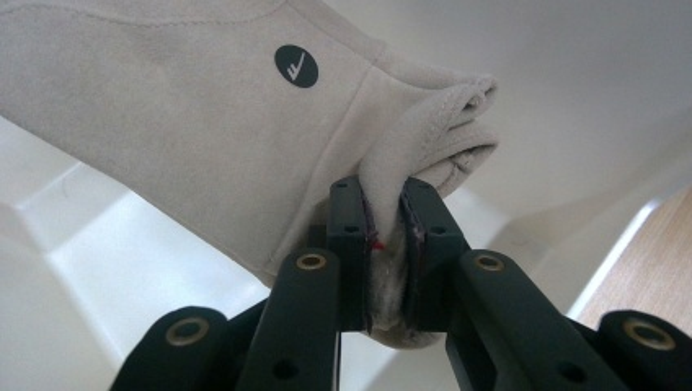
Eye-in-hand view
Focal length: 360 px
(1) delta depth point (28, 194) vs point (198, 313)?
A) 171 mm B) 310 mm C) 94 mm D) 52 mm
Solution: A
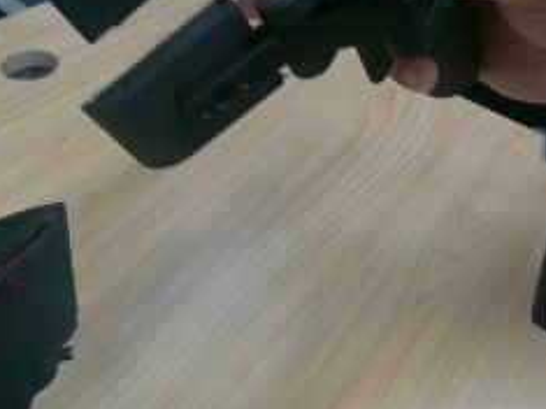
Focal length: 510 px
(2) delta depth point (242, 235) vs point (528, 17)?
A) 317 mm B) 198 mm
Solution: B
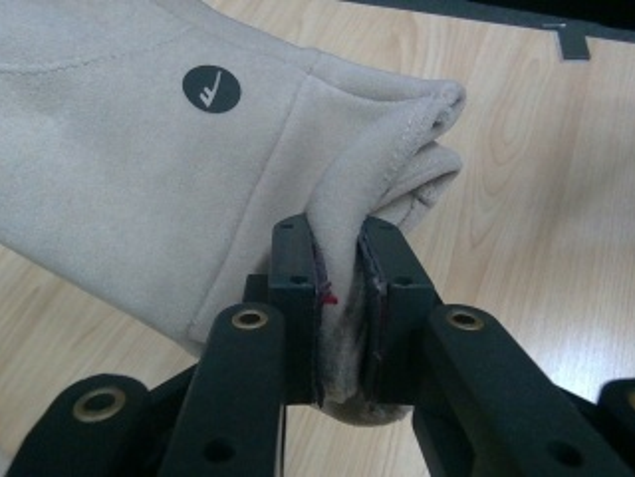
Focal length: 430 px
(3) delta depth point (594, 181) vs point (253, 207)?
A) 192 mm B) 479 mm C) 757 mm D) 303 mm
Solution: A
